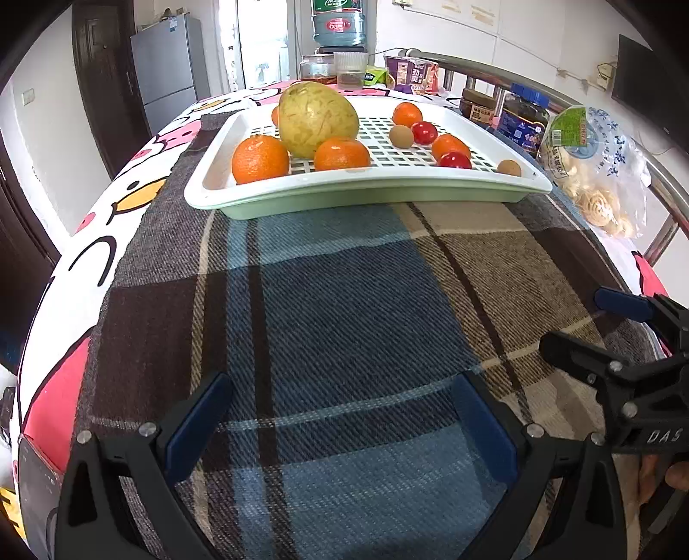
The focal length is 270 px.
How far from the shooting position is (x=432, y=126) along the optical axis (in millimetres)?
233

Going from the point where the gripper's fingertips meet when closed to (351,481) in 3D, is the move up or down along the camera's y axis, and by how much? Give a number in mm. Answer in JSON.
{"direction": "down", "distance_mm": 38}

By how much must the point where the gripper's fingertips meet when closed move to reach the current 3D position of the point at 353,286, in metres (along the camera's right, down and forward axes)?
(0.007, -0.040, 0.013)

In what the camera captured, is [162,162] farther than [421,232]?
Yes

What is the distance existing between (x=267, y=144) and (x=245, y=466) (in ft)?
0.631

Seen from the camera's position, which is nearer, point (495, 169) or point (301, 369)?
point (301, 369)

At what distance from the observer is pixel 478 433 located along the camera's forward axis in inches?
3.09

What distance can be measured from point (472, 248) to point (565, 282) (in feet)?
0.283

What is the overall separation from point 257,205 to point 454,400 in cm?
16.4

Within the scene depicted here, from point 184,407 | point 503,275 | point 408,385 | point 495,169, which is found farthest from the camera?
point 495,169

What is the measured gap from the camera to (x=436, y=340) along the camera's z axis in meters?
0.124

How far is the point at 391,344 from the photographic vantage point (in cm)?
12.3

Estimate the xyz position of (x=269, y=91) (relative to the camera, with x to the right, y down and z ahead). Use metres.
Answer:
(-0.190, -0.548, 0.530)

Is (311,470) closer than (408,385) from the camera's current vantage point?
Yes

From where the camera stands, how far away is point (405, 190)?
0.177m

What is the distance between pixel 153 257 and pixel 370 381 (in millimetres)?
172

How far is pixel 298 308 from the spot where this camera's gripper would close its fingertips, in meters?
0.036

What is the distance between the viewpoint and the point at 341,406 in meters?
0.105

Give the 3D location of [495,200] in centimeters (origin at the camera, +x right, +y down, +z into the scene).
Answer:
(14.2, -8.8, 20.2)

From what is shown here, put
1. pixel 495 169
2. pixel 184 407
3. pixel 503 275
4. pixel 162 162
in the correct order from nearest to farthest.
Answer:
pixel 184 407 → pixel 503 275 → pixel 495 169 → pixel 162 162

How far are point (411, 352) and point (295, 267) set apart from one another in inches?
3.14

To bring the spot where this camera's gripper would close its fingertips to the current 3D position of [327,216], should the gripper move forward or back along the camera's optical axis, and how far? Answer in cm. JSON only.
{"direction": "forward", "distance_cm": 4.9}

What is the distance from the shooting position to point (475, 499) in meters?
0.076

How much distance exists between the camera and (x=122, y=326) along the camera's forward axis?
125mm

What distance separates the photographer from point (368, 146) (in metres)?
0.240

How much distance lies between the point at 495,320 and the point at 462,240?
0.066 meters

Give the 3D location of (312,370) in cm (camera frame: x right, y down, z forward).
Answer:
(-1.3, 3.3, 11.5)
